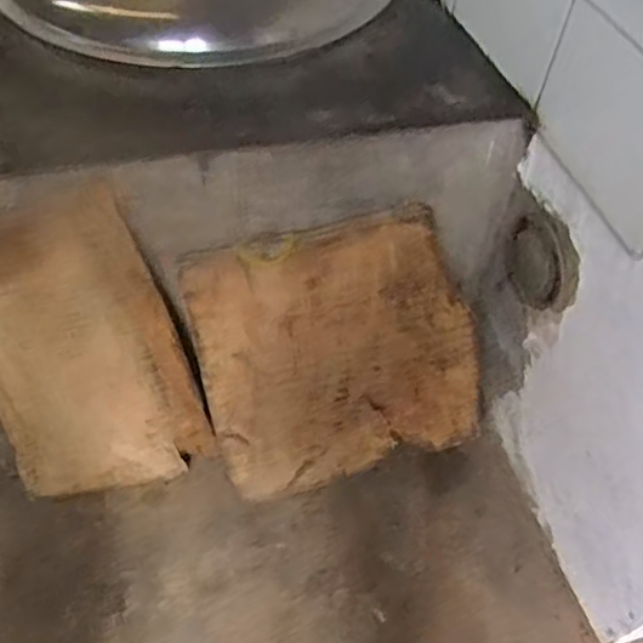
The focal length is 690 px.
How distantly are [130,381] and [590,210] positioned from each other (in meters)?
0.775

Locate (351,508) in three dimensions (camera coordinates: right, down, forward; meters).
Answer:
(0.058, 0.370, 1.346)

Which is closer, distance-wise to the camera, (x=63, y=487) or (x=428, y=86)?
(x=428, y=86)

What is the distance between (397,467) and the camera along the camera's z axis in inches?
54.44

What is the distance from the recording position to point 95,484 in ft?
4.226

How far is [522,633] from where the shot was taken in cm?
125.9

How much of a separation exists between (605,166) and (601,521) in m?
0.568

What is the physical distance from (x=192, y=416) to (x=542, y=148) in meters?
0.785

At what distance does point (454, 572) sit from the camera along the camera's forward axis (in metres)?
1.309

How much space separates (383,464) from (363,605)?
0.885ft

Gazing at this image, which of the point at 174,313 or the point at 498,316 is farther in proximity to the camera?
the point at 498,316

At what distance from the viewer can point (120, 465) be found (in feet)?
4.212

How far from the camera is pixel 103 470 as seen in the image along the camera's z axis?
1280mm

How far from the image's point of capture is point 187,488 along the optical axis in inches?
53.77

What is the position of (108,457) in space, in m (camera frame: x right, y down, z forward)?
(-0.398, 0.255, 1.267)

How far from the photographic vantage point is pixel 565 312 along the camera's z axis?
113.0 centimetres

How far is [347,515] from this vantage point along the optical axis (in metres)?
1.342

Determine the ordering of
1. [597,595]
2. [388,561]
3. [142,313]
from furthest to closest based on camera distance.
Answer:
[388,561], [597,595], [142,313]

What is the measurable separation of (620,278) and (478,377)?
445 mm

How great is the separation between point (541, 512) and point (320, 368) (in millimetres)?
525

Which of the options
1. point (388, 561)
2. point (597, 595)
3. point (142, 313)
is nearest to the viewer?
point (142, 313)

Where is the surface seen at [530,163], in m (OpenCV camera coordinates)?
(0.345, -0.261, 1.150)
